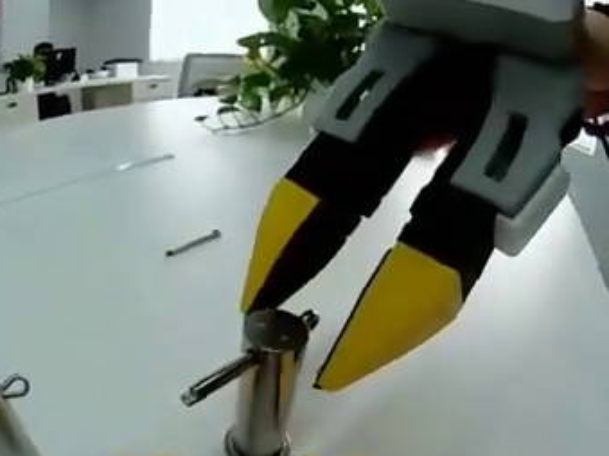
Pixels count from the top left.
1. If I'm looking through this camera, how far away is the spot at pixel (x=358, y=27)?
70.2 centimeters.
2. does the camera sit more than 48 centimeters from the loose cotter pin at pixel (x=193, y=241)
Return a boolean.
False
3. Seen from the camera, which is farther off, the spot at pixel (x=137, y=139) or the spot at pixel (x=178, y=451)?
The spot at pixel (x=137, y=139).
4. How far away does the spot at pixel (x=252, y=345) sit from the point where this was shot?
10.1 centimeters.
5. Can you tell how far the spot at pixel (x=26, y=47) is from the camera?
366.1 centimeters.
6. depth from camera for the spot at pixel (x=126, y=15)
398.6 centimeters.
